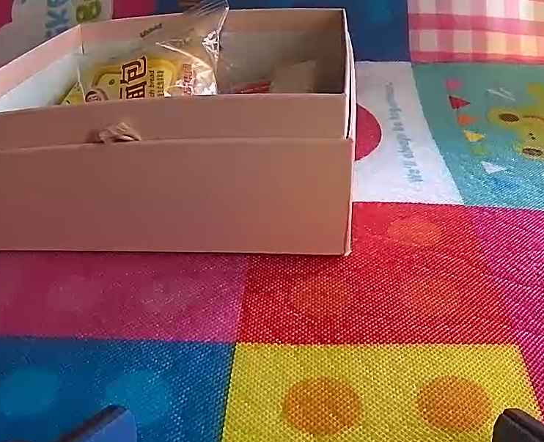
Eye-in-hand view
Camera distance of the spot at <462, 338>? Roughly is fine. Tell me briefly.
That's 0.18 m.
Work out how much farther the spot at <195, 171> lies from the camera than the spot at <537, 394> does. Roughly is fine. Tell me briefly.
My estimate is 0.05 m.
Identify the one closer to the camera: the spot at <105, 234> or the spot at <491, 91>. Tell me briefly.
Closer: the spot at <105, 234>
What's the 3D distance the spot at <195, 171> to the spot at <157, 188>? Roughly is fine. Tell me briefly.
About 0.02 m apart.
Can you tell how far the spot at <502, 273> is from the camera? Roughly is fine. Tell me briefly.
Close to 0.21 m.
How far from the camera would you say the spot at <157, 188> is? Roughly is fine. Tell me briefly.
It's roughly 0.21 m from the lens.
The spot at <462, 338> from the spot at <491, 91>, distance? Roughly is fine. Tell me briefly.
~0.24 m
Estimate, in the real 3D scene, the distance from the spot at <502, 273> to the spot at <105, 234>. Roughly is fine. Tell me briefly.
My estimate is 0.17 m.
